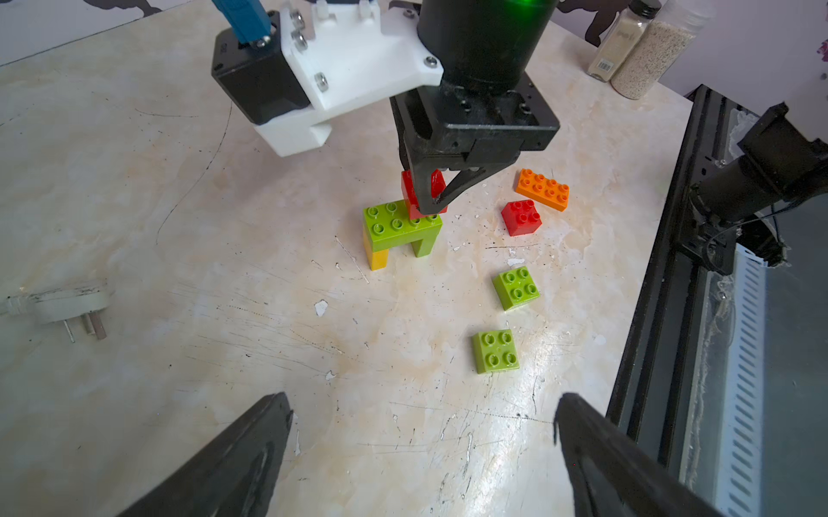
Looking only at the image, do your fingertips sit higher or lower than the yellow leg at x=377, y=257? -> The fingertips are lower in the image.
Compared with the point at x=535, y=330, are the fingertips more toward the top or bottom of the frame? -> The fingertips are closer to the bottom edge than the point at x=535, y=330.
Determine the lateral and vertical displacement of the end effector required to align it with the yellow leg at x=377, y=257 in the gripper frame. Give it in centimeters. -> Aligning the claw with the yellow leg at x=377, y=257 in the gripper's own frame takes 3.6 centimeters to the left and 3.9 centimeters down.
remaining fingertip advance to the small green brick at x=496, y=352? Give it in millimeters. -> Around 122 millimeters forward.
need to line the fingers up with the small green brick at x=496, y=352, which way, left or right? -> From what I can see, right.
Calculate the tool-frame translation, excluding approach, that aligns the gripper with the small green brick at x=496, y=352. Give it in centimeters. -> Shift 6.9 centimeters to the right and 10.1 centimeters down.
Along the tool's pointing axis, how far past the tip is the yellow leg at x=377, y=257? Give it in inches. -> It's 6.7 inches.
